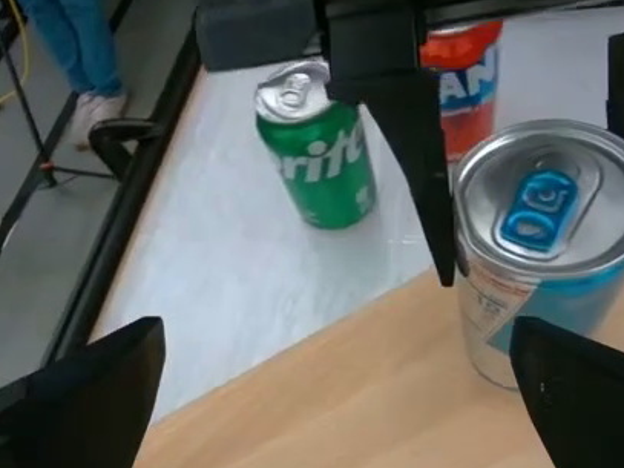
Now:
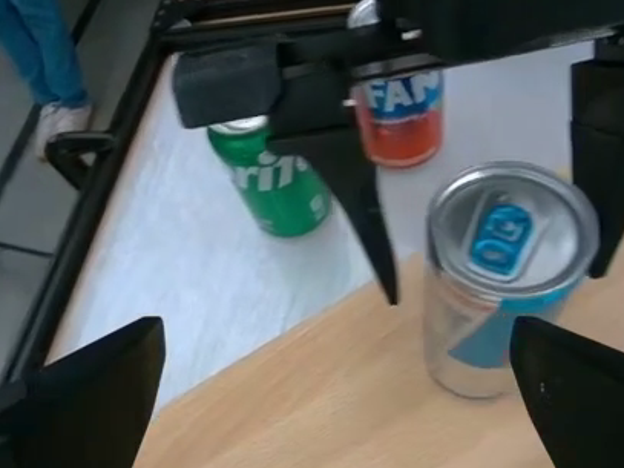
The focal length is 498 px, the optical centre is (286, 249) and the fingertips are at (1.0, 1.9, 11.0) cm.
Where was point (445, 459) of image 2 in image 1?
[493, 457]
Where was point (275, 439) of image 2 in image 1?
[317, 433]
